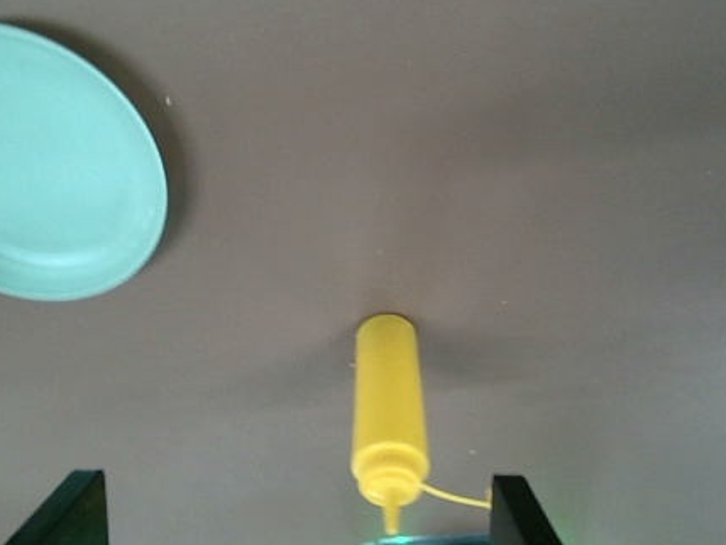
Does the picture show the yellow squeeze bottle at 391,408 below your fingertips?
No.
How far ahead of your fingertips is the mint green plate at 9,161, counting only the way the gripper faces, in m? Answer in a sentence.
Only counting the approach direction, the mint green plate at 9,161 is forward of the fingertip plane by 0.30 meters.
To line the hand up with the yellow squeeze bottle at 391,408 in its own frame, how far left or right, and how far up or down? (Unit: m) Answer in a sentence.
Move the gripper 0.04 meters to the right and 0.07 meters down.
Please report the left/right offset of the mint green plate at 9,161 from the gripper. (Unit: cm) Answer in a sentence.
The horizontal offset in the image from the tool tip to the mint green plate at 9,161 is 22 centimeters to the left.
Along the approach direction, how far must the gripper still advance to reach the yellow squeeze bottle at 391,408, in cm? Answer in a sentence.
The forward distance from the fingertips along the gripper's pointing direction to the yellow squeeze bottle at 391,408 is 26 centimeters.
